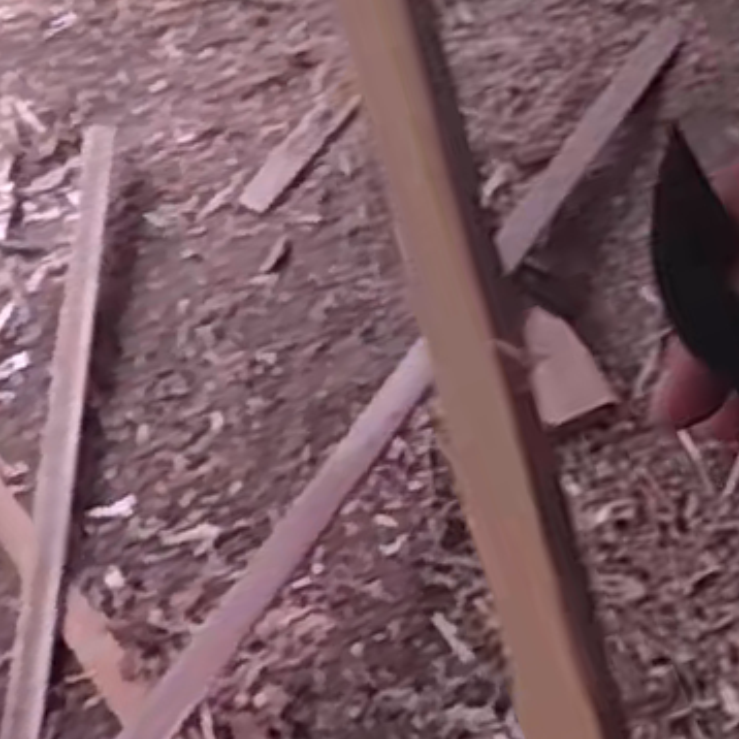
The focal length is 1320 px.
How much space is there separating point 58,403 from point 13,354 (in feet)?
0.20

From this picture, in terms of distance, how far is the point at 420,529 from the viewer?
0.80m

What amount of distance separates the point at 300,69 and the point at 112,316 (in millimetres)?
230

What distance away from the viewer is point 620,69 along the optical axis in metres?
0.93

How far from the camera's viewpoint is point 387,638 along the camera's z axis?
77.2 centimetres

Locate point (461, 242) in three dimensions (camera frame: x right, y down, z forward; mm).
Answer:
(16, -22, 223)

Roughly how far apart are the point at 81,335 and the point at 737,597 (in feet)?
1.42

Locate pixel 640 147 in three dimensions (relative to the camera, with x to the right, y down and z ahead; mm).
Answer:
(189, -154, 898)

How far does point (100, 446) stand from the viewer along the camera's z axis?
845 millimetres

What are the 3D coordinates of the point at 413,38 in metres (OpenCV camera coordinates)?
(0.007, -0.057, 0.224)

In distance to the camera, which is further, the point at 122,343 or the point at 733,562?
the point at 122,343

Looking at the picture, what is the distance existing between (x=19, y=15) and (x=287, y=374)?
0.38 meters

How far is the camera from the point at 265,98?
958 mm

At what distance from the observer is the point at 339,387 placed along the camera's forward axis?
0.85m

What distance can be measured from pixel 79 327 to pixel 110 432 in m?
0.07

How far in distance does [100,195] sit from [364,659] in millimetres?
359

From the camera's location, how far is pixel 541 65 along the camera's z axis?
3.071 feet

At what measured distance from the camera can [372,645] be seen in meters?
0.77

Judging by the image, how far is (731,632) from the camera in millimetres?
746
